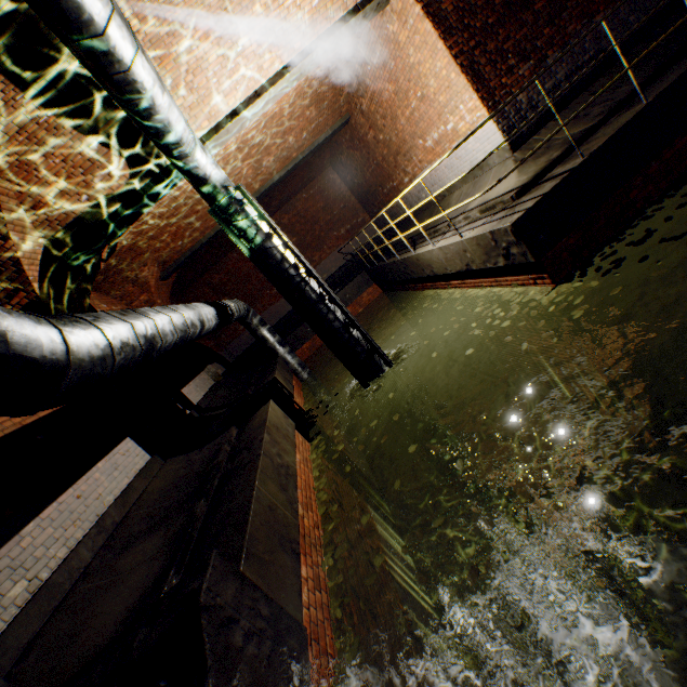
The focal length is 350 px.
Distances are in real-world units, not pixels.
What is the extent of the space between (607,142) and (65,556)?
8.82 metres

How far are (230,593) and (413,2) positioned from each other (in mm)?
9265

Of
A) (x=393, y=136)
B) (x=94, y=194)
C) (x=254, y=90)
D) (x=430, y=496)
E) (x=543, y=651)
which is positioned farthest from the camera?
(x=393, y=136)

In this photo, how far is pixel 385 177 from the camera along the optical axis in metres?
12.4

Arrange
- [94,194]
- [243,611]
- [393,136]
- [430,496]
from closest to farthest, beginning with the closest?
[243,611], [94,194], [430,496], [393,136]

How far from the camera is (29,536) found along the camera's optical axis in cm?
383

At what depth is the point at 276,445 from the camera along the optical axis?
5109mm

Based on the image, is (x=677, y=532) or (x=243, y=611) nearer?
(x=243, y=611)

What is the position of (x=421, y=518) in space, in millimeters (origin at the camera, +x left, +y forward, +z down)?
(-1831, 8157, 4128)

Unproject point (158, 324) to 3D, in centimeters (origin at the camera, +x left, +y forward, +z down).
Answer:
(194, 362, -20)

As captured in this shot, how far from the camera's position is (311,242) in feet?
53.9

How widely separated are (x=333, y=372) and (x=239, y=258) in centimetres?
690

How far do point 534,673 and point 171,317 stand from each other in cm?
673

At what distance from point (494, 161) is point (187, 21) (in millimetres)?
6108

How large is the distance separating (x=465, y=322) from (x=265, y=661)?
28.3ft

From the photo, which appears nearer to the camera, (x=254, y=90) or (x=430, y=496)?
(x=254, y=90)

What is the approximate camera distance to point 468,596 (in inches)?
238

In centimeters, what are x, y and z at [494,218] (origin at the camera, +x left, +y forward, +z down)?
(-256, 585, -212)

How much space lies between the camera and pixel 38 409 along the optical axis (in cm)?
210

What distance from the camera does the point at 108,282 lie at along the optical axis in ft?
31.0

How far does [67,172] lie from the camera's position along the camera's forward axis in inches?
199

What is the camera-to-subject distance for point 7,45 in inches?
129

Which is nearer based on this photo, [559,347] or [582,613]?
[582,613]
